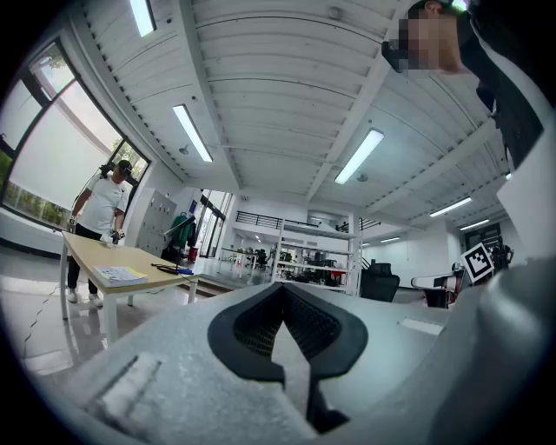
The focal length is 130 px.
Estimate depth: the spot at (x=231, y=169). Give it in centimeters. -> 257
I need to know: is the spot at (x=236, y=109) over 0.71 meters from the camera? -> Yes
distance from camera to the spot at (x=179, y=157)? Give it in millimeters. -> 2559
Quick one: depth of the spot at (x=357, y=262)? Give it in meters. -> 2.94
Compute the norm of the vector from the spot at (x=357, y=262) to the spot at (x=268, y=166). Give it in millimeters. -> 3134
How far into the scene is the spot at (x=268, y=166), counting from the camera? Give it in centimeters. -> 262
